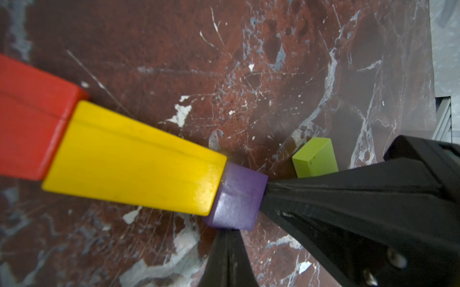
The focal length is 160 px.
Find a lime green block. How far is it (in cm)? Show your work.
Position in the image: (315, 159)
Opposite edges: (292, 162), (334, 152)
Size in the image = sqrt((334 - 292)**2 + (162 - 152)**2) = 43 px
Actual size ~ 3.3 cm
Depth = focal length * actual size / size in the image = 160 * 3.3 / 43 = 12.3 cm
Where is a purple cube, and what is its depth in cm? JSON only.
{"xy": [236, 199], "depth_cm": 8.3}
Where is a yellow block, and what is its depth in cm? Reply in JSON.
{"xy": [135, 161], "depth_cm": 6.1}
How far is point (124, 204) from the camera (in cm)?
7.3
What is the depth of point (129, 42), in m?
0.07
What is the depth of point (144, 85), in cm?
7.3
